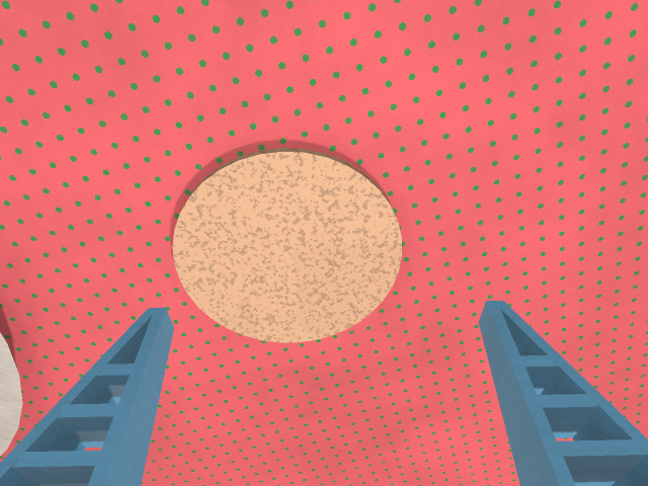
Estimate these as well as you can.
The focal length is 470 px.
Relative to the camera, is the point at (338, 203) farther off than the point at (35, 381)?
Nope.

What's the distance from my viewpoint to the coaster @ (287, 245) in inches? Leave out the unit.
7.9

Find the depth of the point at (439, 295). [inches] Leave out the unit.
8.9

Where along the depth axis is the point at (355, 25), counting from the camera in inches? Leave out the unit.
6.3

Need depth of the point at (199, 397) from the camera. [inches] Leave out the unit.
10.0

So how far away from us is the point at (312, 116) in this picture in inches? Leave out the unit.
6.9

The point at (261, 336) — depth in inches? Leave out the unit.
9.0

